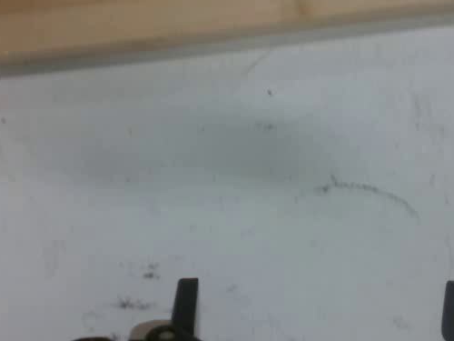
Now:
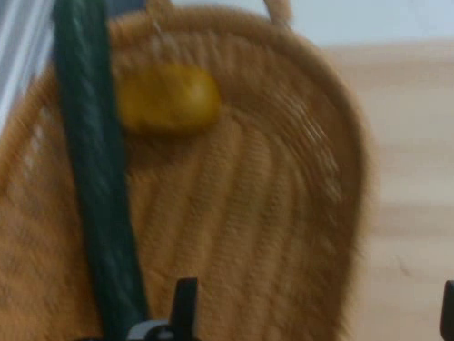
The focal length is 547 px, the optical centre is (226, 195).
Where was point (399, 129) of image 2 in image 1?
out of view
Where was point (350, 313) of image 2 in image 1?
out of view
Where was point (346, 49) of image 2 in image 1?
out of view
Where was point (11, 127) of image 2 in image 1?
out of view
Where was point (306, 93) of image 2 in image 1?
out of view
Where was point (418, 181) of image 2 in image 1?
out of view
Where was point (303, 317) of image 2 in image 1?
out of view
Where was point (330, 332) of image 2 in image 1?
out of view
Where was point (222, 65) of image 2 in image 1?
out of view
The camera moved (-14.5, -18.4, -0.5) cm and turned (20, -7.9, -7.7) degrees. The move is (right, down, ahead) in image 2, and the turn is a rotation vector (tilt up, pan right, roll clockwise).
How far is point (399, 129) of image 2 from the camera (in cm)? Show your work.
Same point in image 1: out of view, so can't triangulate
Depth ≈ 41.9 cm
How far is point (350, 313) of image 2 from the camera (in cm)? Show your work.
Same point in image 1: out of view, so can't triangulate
Depth ≈ 31.5 cm
